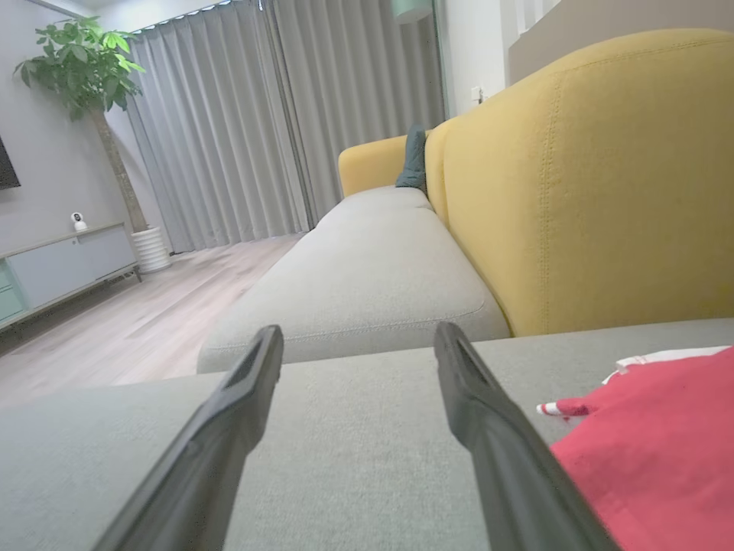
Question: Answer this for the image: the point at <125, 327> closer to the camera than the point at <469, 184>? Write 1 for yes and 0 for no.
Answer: 0

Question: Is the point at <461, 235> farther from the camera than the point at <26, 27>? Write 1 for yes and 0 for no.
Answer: 0

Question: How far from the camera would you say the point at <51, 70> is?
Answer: 8.9 ft.

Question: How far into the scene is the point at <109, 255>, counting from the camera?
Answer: 8.8 ft.

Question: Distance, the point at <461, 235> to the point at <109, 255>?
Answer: 8.7 ft.

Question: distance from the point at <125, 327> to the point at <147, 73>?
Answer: 9.3 ft.

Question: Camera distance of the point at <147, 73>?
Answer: 11.7 ft.

